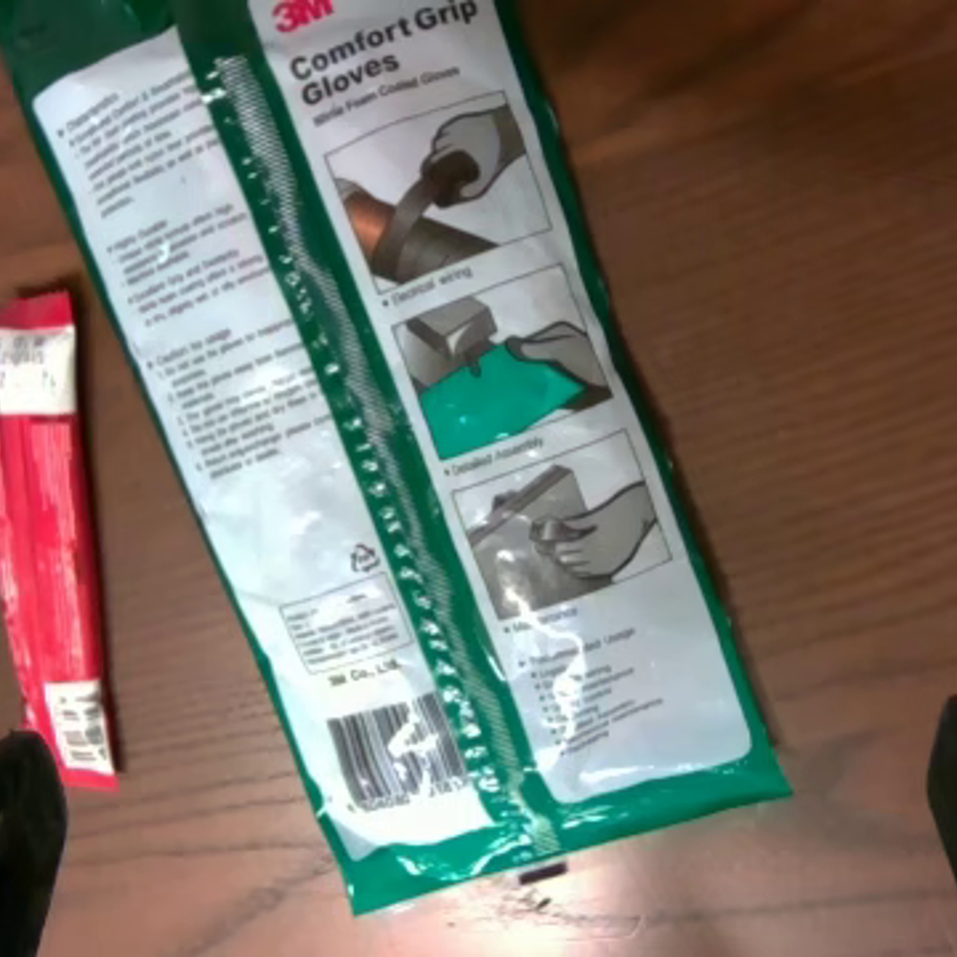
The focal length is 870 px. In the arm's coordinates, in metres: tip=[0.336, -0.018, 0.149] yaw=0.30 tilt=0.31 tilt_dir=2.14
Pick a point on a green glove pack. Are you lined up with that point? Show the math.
Green glove pack: pixel (301, 150)
Where the gripper would land: (520, 535)
Error right in the image: about -0.058 m
Error up in the image: about 0.101 m
Image right, in the arm's axes = (cos(yaw), sin(yaw)) = (cos(0.30), sin(0.30)) = (0.955, 0.296)
Image up, in the arm's axes = (-sin(yaw), cos(yaw)) = (-0.296, 0.955)
Move = error right * image right + error up * image up = -0.058 * (0.955, 0.296) + 0.101 * (-0.296, 0.955) = (-0.085, 0.079) m
New position = tip + move = (0.336, -0.018) + (-0.085, 0.079) = (0.251, 0.061) m
Distance to move = sqrt((-0.085)^2 + 0.079^2) = 0.116 m
Lined up (within 0.02 m)? 0.116 >= 0.02, so no
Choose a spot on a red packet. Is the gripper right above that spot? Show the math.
Red packet: pixel (30, 336)
Where the gripper would land: (520, 535)
Error right in the image: about -0.141 m
Error up in the image: about 0.053 m
Image right, in the arm's axes = (cos(yaw), sin(yaw)) = (cos(0.30), sin(0.30)) = (0.955, 0.296)
Image up, in the arm's axes = (-sin(yaw), cos(yaw)) = (-0.296, 0.955)
Move = error right * image right + error up * image up = -0.141 * (0.955, 0.296) + 0.053 * (-0.296, 0.955) = (-0.150, 0.009) m
New position = tip + move = (0.336, -0.018) + (-0.150, 0.009) = (0.186, -0.009) m
Distance to move = sqrt((-0.150)^2 + 0.009^2) = 0.150 m
Lined up (within 0.02 m)? 0.150 >= 0.02, so no
